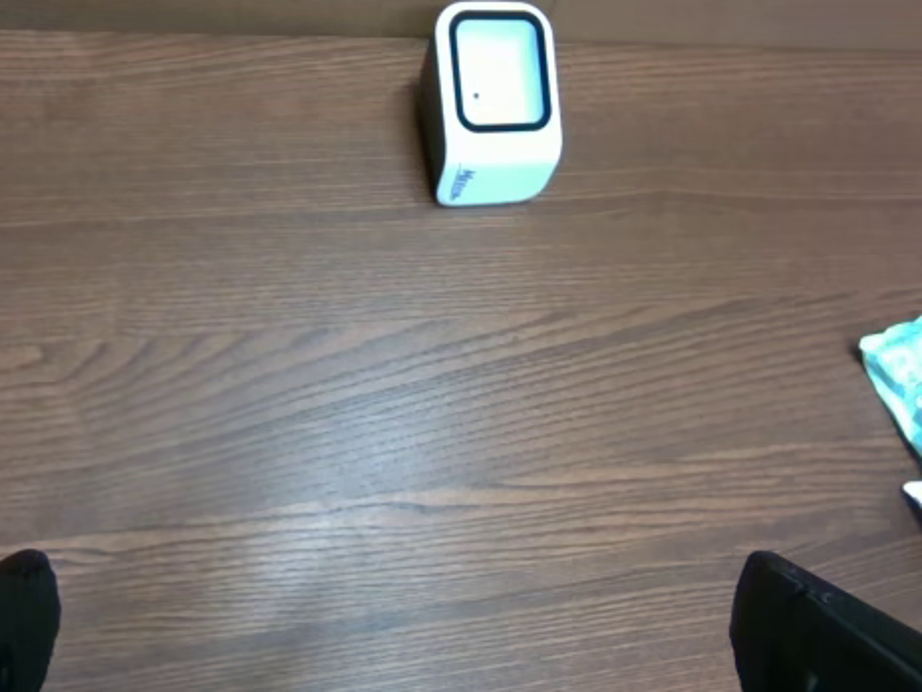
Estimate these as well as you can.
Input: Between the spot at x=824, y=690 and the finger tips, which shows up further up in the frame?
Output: The finger tips are further up in the frame.
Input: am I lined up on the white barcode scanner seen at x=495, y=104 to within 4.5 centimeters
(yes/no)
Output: No
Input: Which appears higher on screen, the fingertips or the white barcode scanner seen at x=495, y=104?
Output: The white barcode scanner seen at x=495, y=104 is higher in the photo.
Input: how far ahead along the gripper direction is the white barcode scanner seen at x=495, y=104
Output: 41.4 centimeters more.
